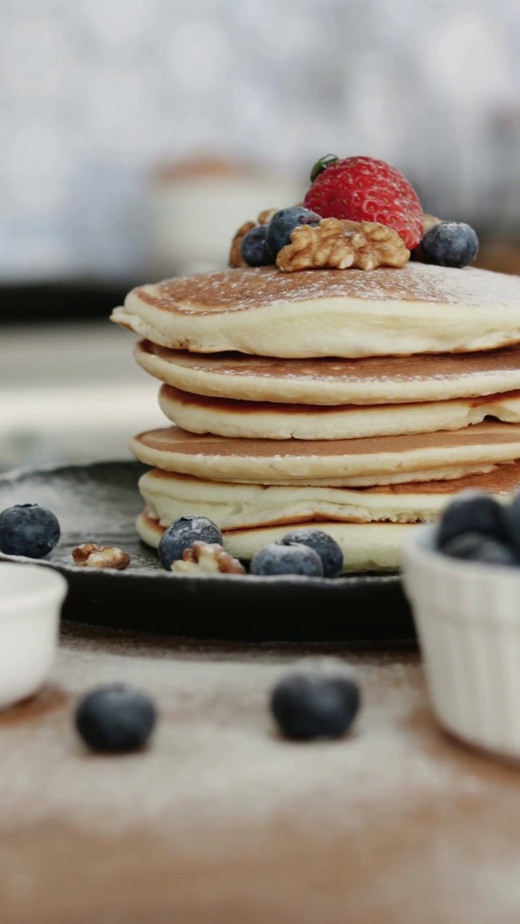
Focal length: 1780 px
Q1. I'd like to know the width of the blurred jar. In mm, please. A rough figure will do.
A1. 72 mm.

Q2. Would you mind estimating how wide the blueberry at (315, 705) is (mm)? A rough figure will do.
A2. 17 mm.

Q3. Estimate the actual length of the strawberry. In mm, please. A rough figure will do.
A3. 33 mm.

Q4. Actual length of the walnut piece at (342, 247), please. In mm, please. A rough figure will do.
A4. 32 mm.

